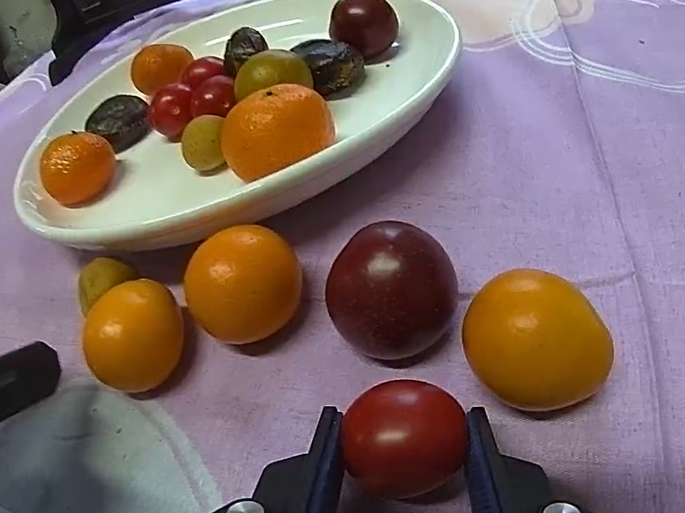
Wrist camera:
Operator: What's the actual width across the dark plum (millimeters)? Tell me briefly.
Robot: About 37 millimetres across.
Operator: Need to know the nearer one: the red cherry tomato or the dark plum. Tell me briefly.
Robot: The red cherry tomato, I think.
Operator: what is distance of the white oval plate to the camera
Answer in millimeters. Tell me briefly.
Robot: 149 millimetres.
